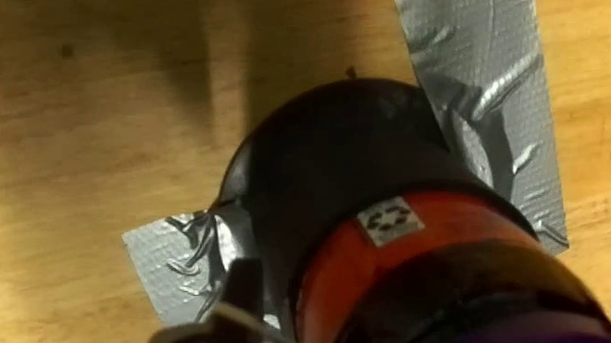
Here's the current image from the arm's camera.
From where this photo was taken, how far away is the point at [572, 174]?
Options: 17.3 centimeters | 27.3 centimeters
27.3 centimeters
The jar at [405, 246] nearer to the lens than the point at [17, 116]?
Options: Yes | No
Yes
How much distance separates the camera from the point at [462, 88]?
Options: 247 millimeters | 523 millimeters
247 millimeters
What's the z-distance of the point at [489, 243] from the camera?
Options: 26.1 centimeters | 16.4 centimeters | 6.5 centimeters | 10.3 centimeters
16.4 centimeters
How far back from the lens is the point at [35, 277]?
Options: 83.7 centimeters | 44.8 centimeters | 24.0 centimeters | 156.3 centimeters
24.0 centimeters
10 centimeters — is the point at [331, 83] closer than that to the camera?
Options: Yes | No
No
